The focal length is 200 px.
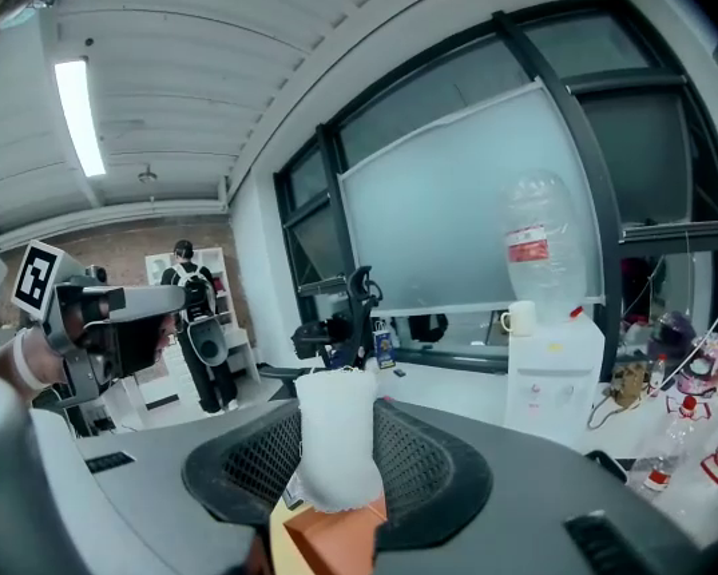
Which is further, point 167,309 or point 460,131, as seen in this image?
point 460,131

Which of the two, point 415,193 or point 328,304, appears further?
point 328,304

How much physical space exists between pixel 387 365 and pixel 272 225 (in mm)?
1920

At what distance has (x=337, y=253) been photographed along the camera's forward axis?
1889 mm

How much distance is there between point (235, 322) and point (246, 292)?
0.495 m

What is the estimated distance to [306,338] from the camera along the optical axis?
1.461 metres

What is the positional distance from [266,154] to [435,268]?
6.596ft

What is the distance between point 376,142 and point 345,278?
1.176 meters

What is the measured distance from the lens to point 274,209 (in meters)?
2.200

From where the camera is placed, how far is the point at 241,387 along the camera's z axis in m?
2.235

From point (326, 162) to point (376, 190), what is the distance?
561mm

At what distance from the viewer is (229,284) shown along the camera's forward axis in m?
2.668

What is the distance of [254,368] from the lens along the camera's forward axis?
240.9 centimetres

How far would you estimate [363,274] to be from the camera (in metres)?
1.075

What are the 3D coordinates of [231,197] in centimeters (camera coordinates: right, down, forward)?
(-186.6, -138.7, 257.4)

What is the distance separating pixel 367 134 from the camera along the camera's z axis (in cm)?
151.8

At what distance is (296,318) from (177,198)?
256.0cm

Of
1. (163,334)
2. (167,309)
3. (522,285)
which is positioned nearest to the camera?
(167,309)

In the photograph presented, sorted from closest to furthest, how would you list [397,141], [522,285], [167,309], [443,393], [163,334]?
[167,309], [163,334], [522,285], [443,393], [397,141]

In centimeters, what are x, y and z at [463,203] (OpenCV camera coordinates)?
(63.0, -50.6, 112.5)

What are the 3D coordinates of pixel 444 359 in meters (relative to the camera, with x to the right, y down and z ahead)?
(0.616, 0.501, 1.344)

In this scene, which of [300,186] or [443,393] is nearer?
[443,393]

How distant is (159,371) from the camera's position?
1773 mm
